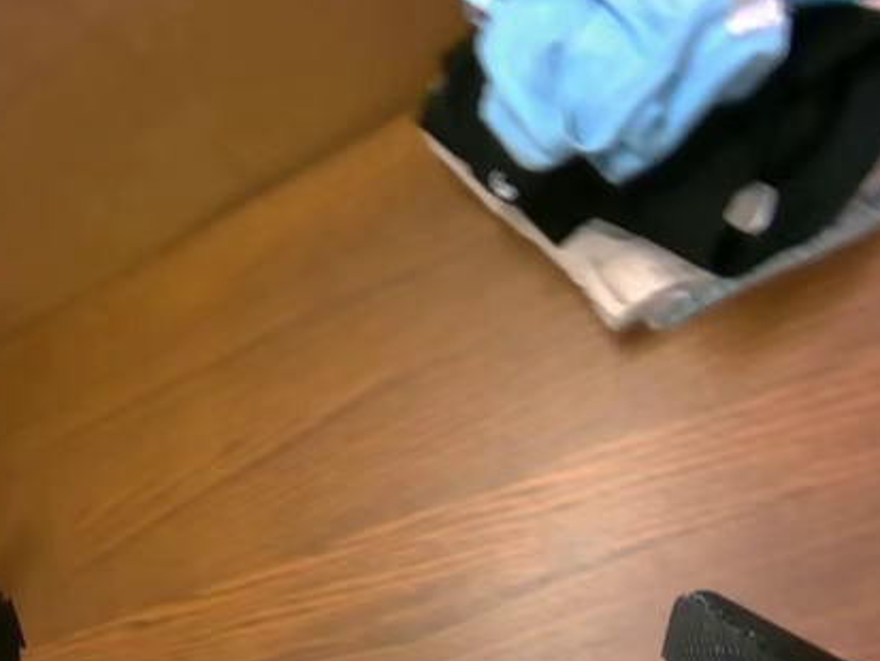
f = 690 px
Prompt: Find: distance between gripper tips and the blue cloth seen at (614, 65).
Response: roughly 38.1 cm

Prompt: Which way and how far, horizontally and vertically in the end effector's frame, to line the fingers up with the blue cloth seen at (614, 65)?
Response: 14.8 cm to the right, 6.8 cm up

